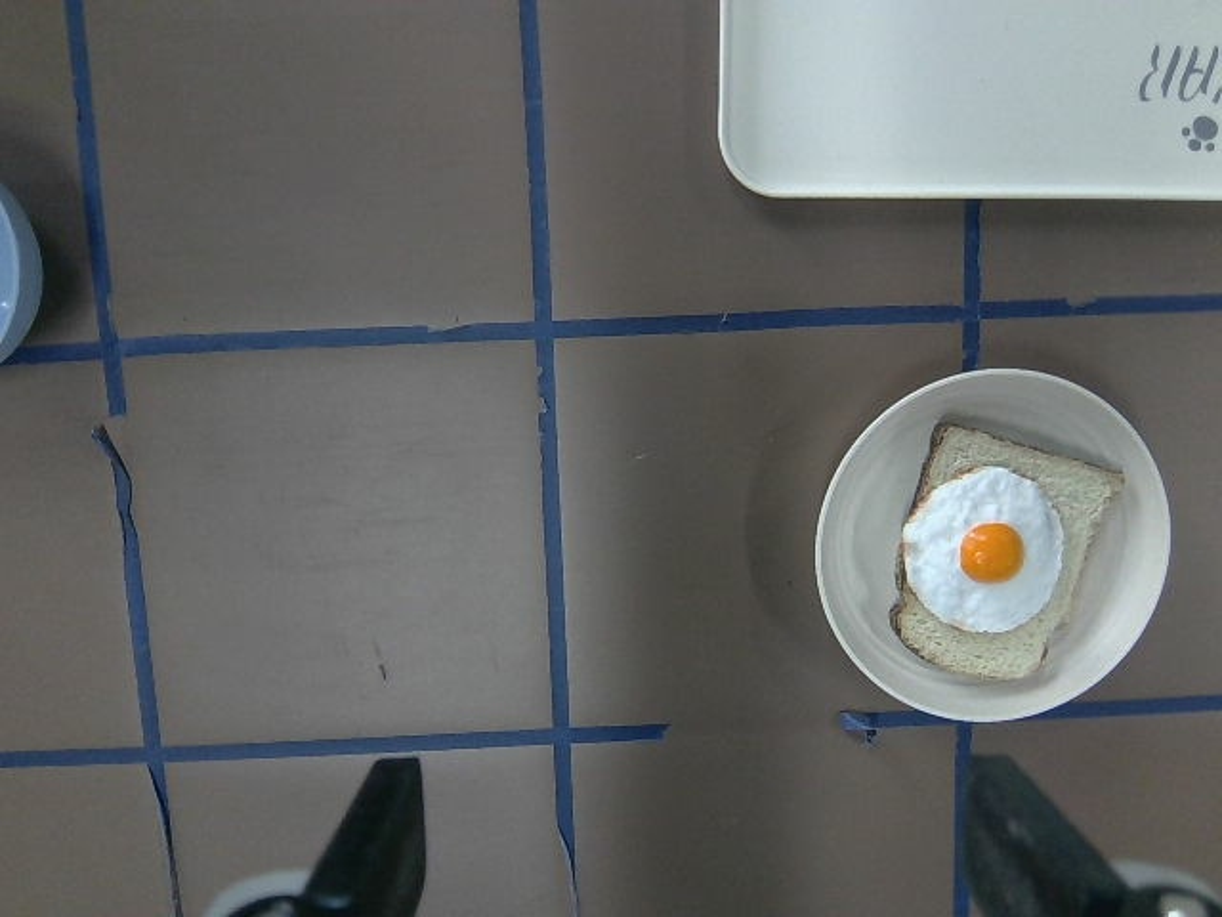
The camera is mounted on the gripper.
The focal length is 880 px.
[request] Does the plate at column 1024, row 405 measure less than 12 cm from side to side? (yes/no)
[reply] no
[request] Camera distance of the bread at column 1079, row 488? Use centimeters. Reply in plain English.
[reply] Along the camera's viewing axis, the bread at column 1079, row 488 is 49.4 cm out.
[request] Could you tell me how far apart the plate at column 1024, row 405 and the bread at column 1079, row 488 really are? Use centimeters. Reply in plain English.
[reply] The Euclidean distance from the plate at column 1024, row 405 to the bread at column 1079, row 488 measures 5.6 cm.
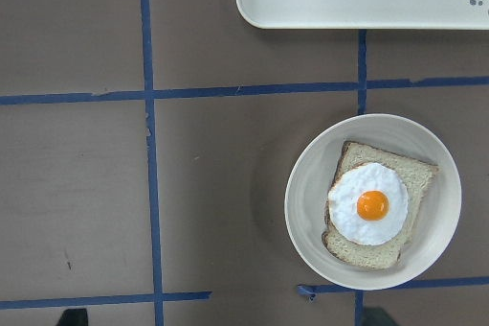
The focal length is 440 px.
[request] Camera distance of the plate at column 398, row 134? Use centimeters. Reply in plain English.
[reply] Along the camera's viewing axis, the plate at column 398, row 134 is 49.6 cm out.
[request] Could you tell me how far apart the plate at column 398, row 134 and the bread at column 415, row 173 really are? Use centimeters. Reply in plain English.
[reply] The Euclidean distance from the plate at column 398, row 134 to the bread at column 415, row 173 measures 4.7 cm.
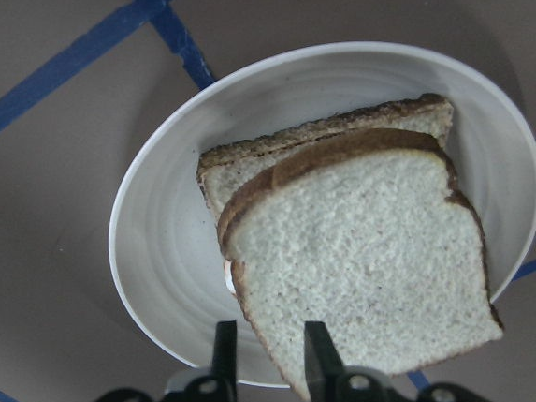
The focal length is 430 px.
[request] Camera distance of the plate at column 165, row 252? Use centimeters. Reply in plain English.
[reply] Along the camera's viewing axis, the plate at column 165, row 252 is 21.8 cm out.
[request] Could you tell me how far apart the bread at column 355, row 235 and the plate at column 165, row 252 really are? Use centimeters. Reply in plain English.
[reply] The Euclidean distance from the bread at column 355, row 235 to the plate at column 165, row 252 measures 9.8 cm.
